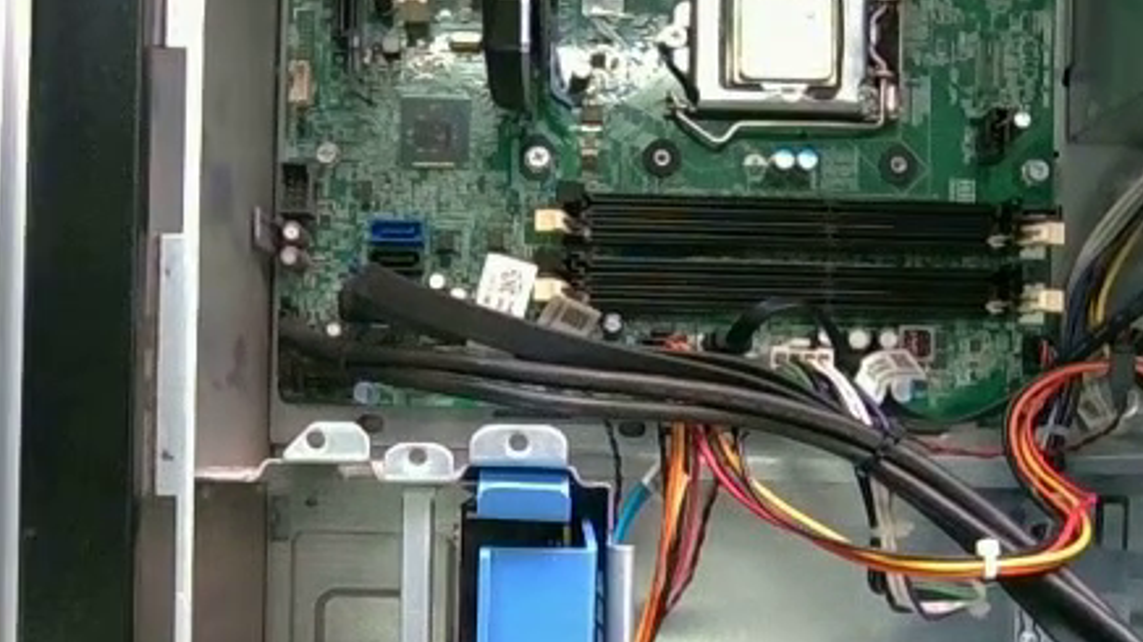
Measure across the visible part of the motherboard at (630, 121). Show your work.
True span ~ 24.6 cm
Opposite edges: (281, 121), (1055, 121)
Span in pixels = 1055 - 281 = 774 px
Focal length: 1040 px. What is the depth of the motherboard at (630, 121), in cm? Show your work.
Distance = focal length * true span / span in pixels = 1040 * 24.6 / 774 = 33.1 cm
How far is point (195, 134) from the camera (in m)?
0.175
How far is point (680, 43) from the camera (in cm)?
32.7
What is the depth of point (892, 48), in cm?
32.7
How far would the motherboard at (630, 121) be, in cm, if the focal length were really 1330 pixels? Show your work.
Distance = focal length * true span / span in pixels = 1330 * 24.6 / 774 = 42.3 cm
